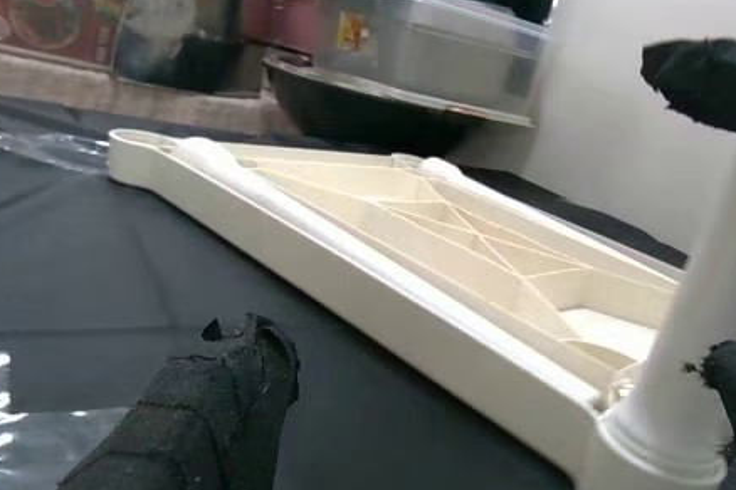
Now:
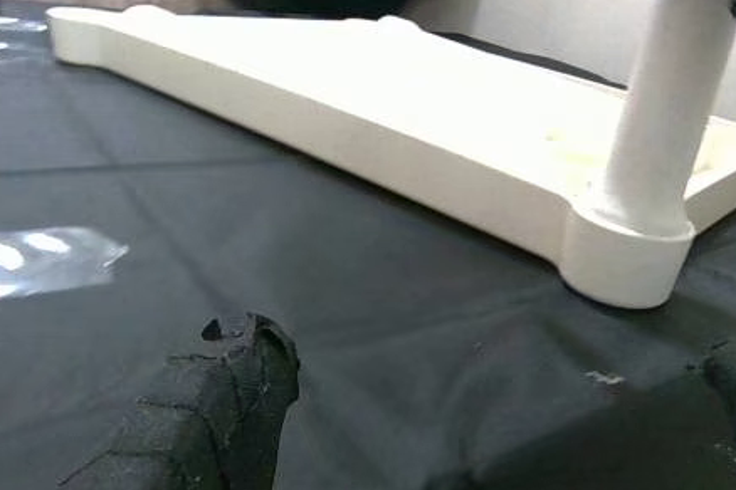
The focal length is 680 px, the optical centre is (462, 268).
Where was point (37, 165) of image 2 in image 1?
[96, 322]
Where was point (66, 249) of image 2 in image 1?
hidden
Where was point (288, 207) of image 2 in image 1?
[340, 394]
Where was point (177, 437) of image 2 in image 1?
on the gripper
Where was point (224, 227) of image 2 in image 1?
hidden
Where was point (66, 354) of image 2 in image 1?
out of view
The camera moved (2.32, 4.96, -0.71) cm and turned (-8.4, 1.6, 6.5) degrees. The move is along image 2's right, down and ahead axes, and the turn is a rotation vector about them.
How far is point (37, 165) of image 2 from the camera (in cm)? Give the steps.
Match in image 1: (96, 322)
Lens distortion: small
With the camera's turn undone = (96, 322) rotated by (8.4, -1.6, -6.5) degrees = (76, 265)
Shift in y = 265 - 165 = 100 px
Pixels from centre = 265 - 268 = -3 px
Depth = (focal length * move down - pixels from centre * move ahead) / shift = (680 * 4.96 - (-3) * (-0.71)) / 100 = (3372.8 - 2.13) / 100 = 3370.67 / 100 = 33.7 cm
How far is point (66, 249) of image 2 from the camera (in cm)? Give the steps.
Match in image 1: hidden, so can't triangulate
Depth ~ 26.3 cm
